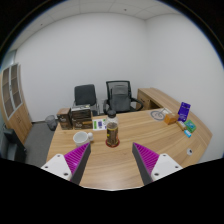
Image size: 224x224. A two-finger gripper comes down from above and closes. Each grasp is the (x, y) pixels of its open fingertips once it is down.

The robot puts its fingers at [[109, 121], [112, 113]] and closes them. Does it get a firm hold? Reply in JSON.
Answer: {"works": true}

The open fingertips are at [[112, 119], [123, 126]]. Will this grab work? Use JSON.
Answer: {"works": false, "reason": "finger_hits_object"}

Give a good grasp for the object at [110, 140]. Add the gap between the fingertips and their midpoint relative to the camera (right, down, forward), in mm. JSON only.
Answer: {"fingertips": [[103, 119], [118, 115]], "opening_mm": 81, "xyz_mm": [-6, 27, 428]}

